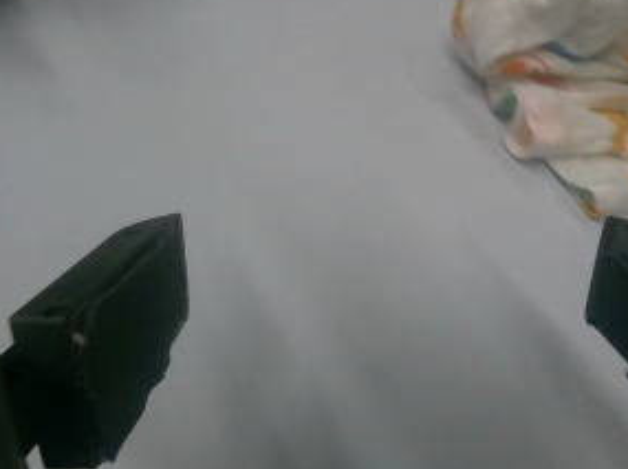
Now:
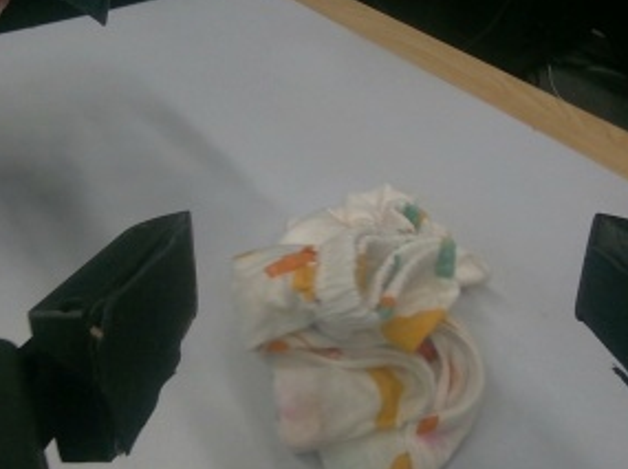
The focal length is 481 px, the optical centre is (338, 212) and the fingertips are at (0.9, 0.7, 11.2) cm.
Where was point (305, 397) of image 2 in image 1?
[547, 106]
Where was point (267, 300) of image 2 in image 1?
[525, 1]
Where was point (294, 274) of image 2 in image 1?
out of view
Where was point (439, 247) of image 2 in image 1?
out of view
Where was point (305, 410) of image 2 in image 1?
[549, 116]
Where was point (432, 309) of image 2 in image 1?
out of view
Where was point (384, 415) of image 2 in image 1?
[618, 139]
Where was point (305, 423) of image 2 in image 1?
[550, 126]
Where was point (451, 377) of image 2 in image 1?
out of view
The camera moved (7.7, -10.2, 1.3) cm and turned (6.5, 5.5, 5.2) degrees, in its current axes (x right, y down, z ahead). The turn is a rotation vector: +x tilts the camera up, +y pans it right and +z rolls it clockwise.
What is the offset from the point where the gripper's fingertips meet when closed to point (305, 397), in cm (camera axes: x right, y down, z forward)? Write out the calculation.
Match in image 1: (547, 106)
Lens distortion: small
With the camera's turn undone = (547, 106) rotated by (-6.5, -5.5, -5.2) degrees = (483, 149)
Parallax in y = 149 - 397 = -248 px
Pixels from centre = 149 - 212 = -63 px
Depth = (focal length * move down - pixels from centre * move ahead) / parallax = (481 * (-10.2) - (-63) * 1.3) / (-248) = (-4906.2 - (-81.9)) / (-248) = -4824.3 / (-248) = 19.5 cm
Right of the camera = (x - centre x) * depth / focal length = (305 - 338) * 19.5 / 481 = -1.3 cm
Down from the camera = (y - centre y) * depth / focal length = (397 - 212) * 19.5 / 481 = 7.5 cm
From the fingertips = (right, down, depth) - fingertips = (-1.3, 7.5, 19.5) - (0.9, 0.7, 11.2) = (-2.2, 6.8, 8.3) cm
Between the fingers? no
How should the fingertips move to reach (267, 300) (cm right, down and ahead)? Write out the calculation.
Match in image 1: (525, 1)
Lens distortion: small
With the camera's turn undone = (525, 1) rotated by (-6.5, -5.5, -5.2) degrees = (451, 56)
Parallax in y = 56 - 300 = -244 px
Pixels from centre = 56 - 212 = -156 px
Depth = (focal length * move down - pixels from centre * move ahead) / parallax = (481 * (-10.2) - (-156) * 1.3) / (-244) = (-4906.2 - (-202.8)) / (-244) = -4703.4 / (-244) = 19.3 cm
Right of the camera = (x - centre x) * depth / focal length = (267 - 338) * 19.3 / 481 = -2.8 cm
Down from the camera = (y - centre y) * depth / focal length = (300 - 212) * 19.3 / 481 = 3.5 cm
From the fingertips = (right, down, depth) - fingertips = (-2.8, 3.5, 19.3) - (0.9, 0.7, 11.2) = (-3.7, 2.8, 8.1) cm
Between the fingers? no
